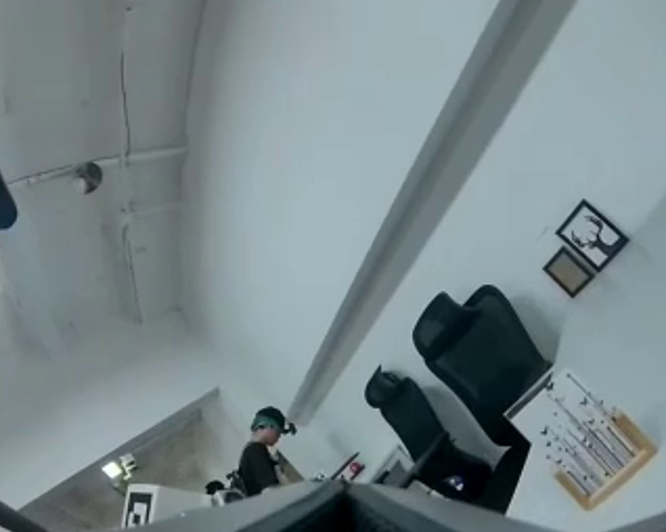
<question>What's the camera's distance to the card at pixel (595,436) (centimeters)?</question>
<answer>The card at pixel (595,436) sits about 22.7 cm away.</answer>
<question>Give me the range from the camera to the point at (283,401). Give it in centimeters.</question>
<answer>About 215.9 cm from the camera.</answer>
<question>Quick one: depth of the point at (602,126) (centimeters)?</question>
<answer>The camera is 76.4 cm from the point at (602,126).</answer>
<question>Is the distance from the camera to the point at (593,76) greater than the distance to the point at (128,422)?</question>
<answer>No.</answer>
<question>How much distance separates the camera from the point at (497,126) (centimeters)?</question>
<answer>Close to 99.1 cm.</answer>
<question>How far off is the point at (470,355) from whoever took this picture (centimeters)?</question>
<answer>It's roughly 110.6 cm from the lens.</answer>
<question>What's the distance between the card at pixel (595,436) and the point at (470,355) (centimeters)?</question>
<answer>Approximately 93.1 cm.</answer>
<question>Can you tell how far the point at (639,258) is from the camera (centimeters)?</question>
<answer>Close to 59.1 cm.</answer>
